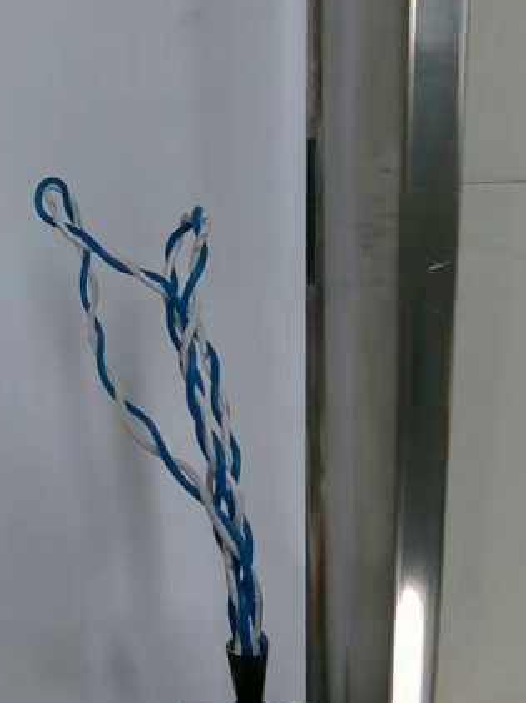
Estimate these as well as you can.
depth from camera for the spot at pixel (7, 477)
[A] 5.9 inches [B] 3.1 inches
A
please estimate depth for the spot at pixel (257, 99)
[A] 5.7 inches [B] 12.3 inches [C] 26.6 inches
A
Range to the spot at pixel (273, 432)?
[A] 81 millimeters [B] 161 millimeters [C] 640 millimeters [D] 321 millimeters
B
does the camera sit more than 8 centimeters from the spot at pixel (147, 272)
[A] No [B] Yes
B
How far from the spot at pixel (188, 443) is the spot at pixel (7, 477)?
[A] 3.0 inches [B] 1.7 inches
B
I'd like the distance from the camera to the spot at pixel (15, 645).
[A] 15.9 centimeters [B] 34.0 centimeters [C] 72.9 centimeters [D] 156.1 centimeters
A
